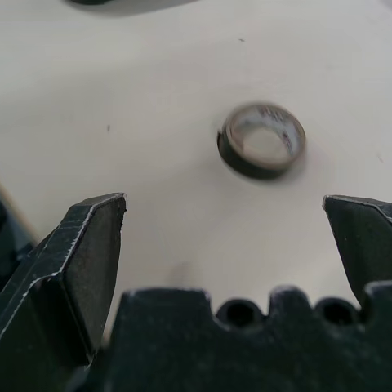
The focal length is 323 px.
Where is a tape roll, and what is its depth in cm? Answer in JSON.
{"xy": [261, 140], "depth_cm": 20.6}
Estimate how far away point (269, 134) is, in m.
0.209
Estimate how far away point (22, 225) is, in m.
0.162
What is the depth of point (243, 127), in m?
0.205
